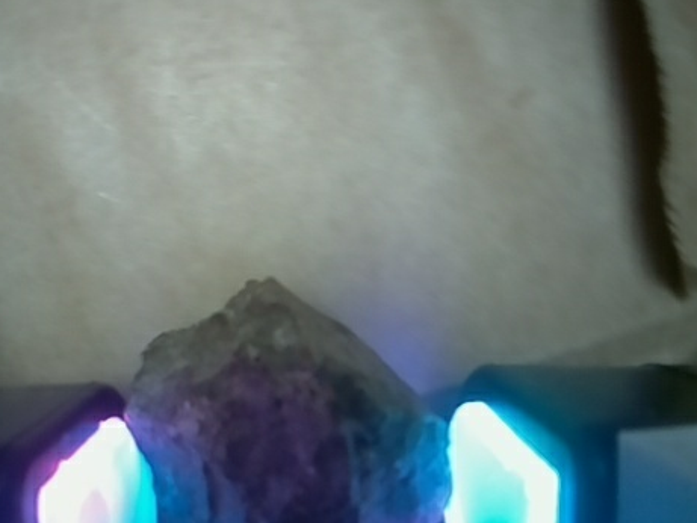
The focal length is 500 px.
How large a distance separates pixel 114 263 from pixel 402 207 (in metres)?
0.04

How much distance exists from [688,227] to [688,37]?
1.21 inches

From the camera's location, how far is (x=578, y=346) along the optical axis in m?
0.08

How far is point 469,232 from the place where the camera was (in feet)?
0.24

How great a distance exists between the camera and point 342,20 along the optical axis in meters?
0.07

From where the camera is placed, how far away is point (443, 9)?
7.2cm

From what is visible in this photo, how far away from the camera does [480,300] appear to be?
0.242 feet

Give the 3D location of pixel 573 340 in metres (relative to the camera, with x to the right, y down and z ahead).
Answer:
(0.033, 0.012, 0.077)

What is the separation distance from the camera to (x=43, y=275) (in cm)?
5.9

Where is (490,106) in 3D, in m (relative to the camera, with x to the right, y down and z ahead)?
(0.021, -0.022, 0.074)

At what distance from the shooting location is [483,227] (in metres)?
0.07

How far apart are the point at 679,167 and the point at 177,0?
0.254 feet

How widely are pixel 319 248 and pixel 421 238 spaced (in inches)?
0.57

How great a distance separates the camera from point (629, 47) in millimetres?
79

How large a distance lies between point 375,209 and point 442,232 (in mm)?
10

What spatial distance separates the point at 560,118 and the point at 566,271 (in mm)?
23

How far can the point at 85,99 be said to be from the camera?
0.199ft

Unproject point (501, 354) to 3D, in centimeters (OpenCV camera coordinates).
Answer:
(2.2, 1.3, 7.4)
